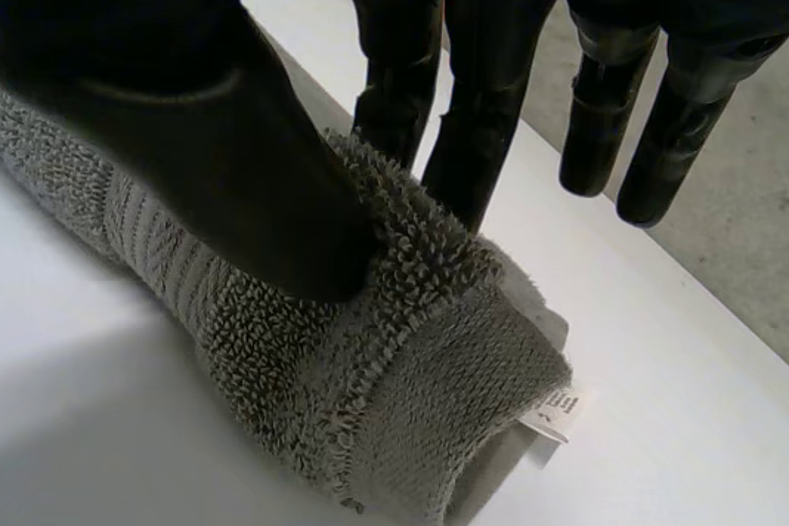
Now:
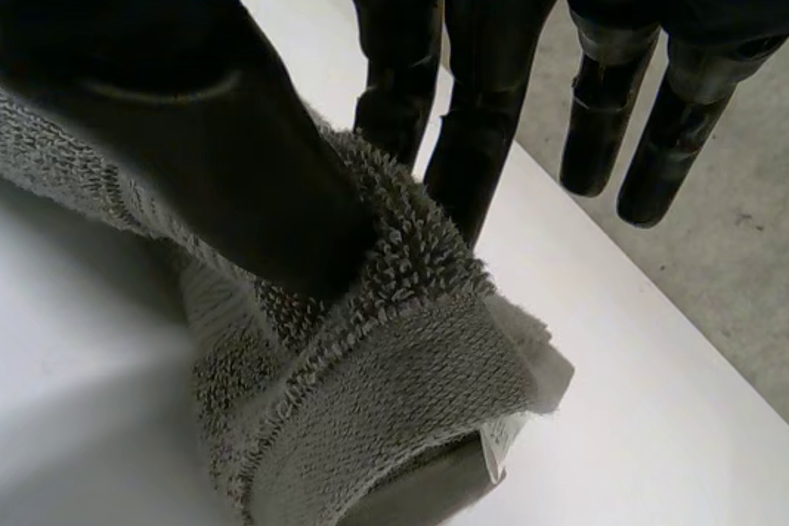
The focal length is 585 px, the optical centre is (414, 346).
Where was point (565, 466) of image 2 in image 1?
[655, 484]
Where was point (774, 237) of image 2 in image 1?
out of view
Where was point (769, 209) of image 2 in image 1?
out of view
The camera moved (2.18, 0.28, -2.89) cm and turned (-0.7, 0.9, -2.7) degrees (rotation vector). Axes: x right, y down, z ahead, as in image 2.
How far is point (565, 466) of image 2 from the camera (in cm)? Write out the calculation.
Same point in image 1: (655, 484)
Lens distortion: small
With the camera's turn undone = (655, 484) rotated by (0.7, -0.9, 2.7) degrees = (637, 487)
Parallax in x = 637 - 565 = 72 px
Pixels from centre = 637 - 414 = 223 px
Depth = (focal length * move right - pixels from centre * move ahead) / parallax = (585 * 2.18 - 223 * (-2.89)) / 72 = (1275.3 - (-644.47)) / 72 = 1919.77 / 72 = 26.7 cm
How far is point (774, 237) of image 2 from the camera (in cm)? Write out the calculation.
Same point in image 1: out of view, so can't triangulate
Estimated depth ~ 56.9 cm
